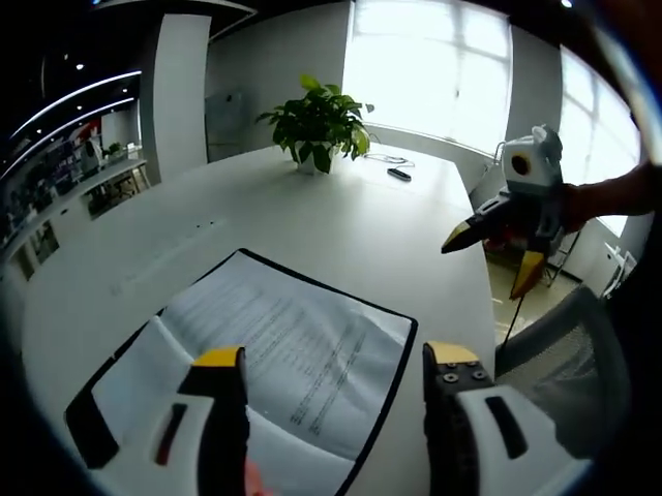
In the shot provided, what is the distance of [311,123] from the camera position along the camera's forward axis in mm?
630

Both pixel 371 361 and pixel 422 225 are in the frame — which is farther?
pixel 422 225

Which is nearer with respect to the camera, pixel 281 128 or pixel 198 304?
pixel 198 304

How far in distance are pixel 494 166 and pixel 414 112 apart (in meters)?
1.324

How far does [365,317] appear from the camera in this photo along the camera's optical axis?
0.848ft

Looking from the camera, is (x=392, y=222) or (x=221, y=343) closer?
(x=221, y=343)

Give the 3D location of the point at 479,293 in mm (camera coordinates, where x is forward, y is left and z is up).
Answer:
(315, -255, -81)

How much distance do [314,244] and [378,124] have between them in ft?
6.955

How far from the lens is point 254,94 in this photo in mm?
2260

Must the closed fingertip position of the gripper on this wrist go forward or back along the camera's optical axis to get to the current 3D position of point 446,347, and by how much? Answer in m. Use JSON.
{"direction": "back", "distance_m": 0.023}

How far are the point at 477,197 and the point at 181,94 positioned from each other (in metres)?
3.059

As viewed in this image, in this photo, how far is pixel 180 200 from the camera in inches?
21.60

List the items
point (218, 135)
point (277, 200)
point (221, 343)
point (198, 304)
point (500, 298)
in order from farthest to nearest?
1. point (218, 135)
2. point (500, 298)
3. point (277, 200)
4. point (198, 304)
5. point (221, 343)

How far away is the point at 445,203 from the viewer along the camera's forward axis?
653mm

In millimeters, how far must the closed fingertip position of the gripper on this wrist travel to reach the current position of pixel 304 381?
111

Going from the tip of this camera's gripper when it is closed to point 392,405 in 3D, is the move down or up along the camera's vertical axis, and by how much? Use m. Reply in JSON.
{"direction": "down", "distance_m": 0.106}

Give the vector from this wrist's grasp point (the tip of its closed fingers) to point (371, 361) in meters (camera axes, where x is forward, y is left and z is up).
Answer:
(0.096, -0.038, -0.065)

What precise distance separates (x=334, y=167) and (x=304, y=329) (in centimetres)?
75.5

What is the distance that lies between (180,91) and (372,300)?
294.4 centimetres

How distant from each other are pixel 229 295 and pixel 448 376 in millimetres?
282

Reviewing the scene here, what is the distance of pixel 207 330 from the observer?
219 millimetres

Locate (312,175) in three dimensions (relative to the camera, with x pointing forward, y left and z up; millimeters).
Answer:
(759, 76, 264)

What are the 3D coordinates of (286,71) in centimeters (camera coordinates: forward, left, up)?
(199.9, 59.2, 217.9)

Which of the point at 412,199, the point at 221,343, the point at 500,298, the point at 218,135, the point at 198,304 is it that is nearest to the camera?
the point at 221,343

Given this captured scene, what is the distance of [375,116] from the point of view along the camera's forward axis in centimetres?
200.1

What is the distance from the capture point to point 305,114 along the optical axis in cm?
63.8

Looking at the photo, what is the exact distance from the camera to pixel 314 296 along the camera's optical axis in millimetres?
291
